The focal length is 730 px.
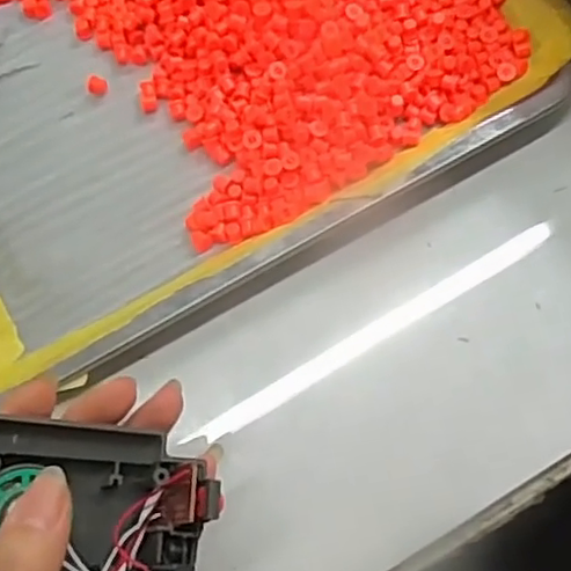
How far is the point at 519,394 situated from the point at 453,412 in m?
0.031

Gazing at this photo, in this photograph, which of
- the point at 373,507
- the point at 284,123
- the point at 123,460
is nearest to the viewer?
the point at 123,460

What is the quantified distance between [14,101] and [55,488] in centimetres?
23.9

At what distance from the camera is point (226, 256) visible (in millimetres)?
326

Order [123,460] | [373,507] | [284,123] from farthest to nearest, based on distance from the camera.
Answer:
1. [284,123]
2. [373,507]
3. [123,460]

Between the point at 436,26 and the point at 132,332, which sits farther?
the point at 436,26

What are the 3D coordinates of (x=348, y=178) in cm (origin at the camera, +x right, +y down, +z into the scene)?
(3.0, -5.1, 34.5)

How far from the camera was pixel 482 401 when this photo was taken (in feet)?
1.071

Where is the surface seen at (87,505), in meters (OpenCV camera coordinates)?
(-0.067, 0.074, 0.248)

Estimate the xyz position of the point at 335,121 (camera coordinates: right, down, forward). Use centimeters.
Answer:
(2.4, -7.8, 34.4)

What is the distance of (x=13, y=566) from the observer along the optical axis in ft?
0.643

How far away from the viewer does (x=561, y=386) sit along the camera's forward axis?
327 millimetres

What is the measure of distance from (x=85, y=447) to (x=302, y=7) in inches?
9.25

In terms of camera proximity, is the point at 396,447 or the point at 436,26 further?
the point at 436,26

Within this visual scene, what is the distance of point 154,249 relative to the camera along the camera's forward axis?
0.354m

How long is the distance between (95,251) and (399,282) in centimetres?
14.8

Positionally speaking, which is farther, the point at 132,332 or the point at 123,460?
the point at 132,332

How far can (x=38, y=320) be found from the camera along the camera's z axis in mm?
342

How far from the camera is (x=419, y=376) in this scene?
32.8 cm

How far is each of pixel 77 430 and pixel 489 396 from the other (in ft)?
0.595

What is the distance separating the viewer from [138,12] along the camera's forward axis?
0.382 metres

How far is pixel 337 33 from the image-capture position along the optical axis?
1.164ft

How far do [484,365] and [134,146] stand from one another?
0.202 metres
